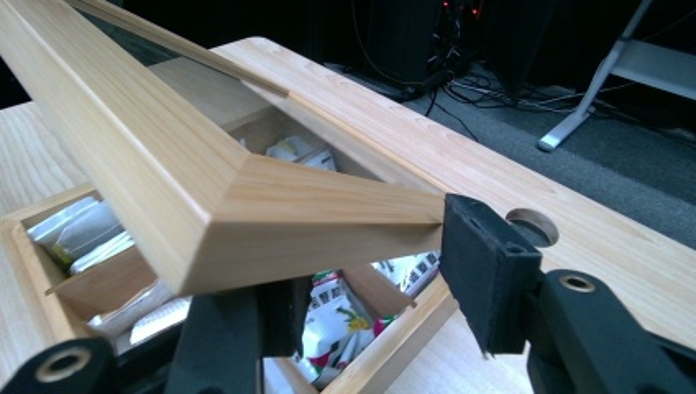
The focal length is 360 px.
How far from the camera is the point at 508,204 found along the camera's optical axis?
364mm

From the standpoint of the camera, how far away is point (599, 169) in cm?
147.4

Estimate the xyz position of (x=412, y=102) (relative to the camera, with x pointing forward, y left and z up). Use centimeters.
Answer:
(175.8, -32.3, 46.5)

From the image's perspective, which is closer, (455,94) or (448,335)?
(448,335)

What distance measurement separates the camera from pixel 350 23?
156.3cm

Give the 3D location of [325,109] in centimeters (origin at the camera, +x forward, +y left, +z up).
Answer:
(47.3, 2.8, 11.6)

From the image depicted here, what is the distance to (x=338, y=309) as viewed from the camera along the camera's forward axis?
0.212 m

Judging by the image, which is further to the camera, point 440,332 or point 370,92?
point 370,92

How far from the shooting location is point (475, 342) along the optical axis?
0.853ft

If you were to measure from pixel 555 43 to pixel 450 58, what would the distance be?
1.607ft

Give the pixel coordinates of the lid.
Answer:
[206, 204]

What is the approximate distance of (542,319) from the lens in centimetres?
6.6

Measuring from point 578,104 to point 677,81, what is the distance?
393 millimetres

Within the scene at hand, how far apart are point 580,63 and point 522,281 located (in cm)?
217.1

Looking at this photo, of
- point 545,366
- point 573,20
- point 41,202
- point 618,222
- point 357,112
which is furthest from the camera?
point 573,20

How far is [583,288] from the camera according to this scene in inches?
2.63

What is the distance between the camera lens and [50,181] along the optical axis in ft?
1.159

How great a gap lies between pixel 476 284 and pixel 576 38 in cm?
210.2
